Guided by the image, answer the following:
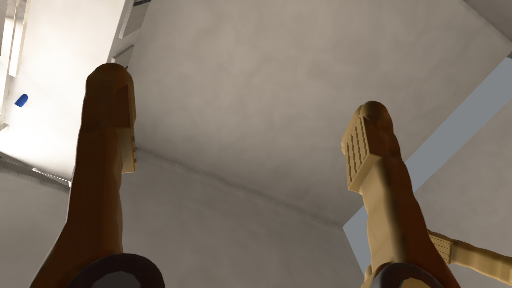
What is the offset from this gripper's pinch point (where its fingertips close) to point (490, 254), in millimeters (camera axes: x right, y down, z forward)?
(193, 106, 93)

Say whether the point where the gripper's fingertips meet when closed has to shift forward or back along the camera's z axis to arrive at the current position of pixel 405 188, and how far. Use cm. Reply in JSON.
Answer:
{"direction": "back", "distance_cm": 3.8}

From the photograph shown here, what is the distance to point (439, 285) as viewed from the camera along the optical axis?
6.6 cm

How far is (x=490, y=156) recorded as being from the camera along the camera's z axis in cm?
355.1

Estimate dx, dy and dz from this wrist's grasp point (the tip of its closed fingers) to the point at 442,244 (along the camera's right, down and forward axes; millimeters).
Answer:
(170, 107, 116)

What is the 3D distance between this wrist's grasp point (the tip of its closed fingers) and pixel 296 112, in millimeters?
3324

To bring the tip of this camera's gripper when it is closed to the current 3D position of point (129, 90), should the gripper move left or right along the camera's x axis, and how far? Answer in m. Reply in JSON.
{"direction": "left", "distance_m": 0.046}

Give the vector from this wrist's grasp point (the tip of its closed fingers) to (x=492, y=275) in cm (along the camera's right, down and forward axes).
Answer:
(19.3, 12.2, 9.0)

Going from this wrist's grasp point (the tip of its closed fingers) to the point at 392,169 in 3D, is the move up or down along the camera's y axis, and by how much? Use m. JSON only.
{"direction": "down", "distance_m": 0.026}

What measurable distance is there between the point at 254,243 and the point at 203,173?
1148 mm

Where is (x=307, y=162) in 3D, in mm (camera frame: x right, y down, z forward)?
(695, 250, 3794)

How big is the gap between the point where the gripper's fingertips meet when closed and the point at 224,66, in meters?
3.053

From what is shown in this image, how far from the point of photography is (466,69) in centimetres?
328.1

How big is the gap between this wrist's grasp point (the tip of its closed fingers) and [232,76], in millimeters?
3082

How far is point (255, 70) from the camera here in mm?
3102

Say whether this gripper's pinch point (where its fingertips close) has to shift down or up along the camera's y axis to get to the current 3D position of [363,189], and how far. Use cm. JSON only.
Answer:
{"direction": "down", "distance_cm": 3.5}

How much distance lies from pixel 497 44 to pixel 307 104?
2201 mm

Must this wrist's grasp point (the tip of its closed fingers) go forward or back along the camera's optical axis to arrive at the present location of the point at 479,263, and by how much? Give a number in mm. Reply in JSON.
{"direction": "forward", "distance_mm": 97}

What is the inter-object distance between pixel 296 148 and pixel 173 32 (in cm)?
198.5

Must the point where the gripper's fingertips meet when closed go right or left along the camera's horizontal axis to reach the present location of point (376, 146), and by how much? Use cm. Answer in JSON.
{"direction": "right", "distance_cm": 5.1}
